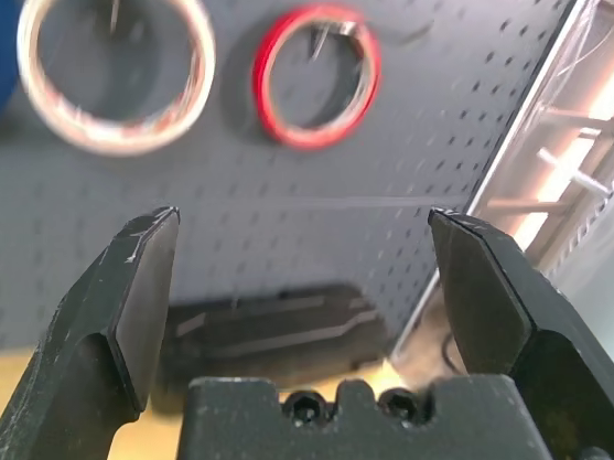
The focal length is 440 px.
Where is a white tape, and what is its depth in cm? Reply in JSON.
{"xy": [30, 49], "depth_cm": 18.5}
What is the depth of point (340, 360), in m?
0.342
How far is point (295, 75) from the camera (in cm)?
28.3
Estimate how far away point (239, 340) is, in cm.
32.2
